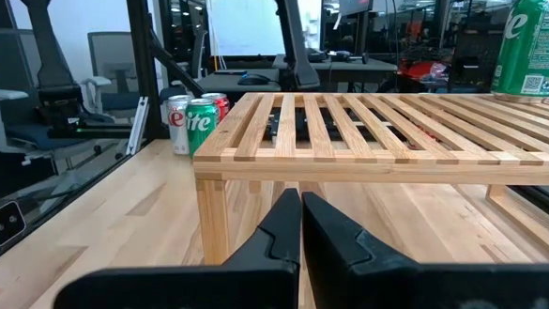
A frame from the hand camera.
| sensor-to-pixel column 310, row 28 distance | 3.204 m |
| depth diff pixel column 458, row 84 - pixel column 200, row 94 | 1.427 m |
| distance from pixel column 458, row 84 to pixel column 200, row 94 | 2.118 m |
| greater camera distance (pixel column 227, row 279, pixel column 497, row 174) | Pixel column 497, row 174 |
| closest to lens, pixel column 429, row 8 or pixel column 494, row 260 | Pixel column 494, row 260 |
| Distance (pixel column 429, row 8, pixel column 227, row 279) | 3.855 m |
